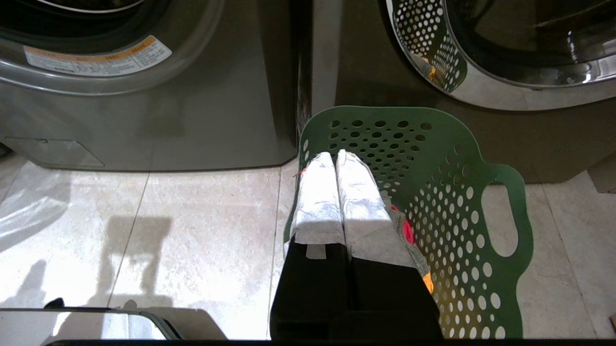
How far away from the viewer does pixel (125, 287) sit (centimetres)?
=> Somewhere near 65.3 centimetres.
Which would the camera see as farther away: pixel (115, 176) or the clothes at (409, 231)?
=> Looks like pixel (115, 176).
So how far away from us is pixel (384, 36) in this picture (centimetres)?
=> About 42.1 centimetres from the camera.
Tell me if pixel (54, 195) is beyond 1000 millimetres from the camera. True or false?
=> false
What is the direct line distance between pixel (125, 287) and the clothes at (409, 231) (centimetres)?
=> About 61.1 centimetres, straight-line.
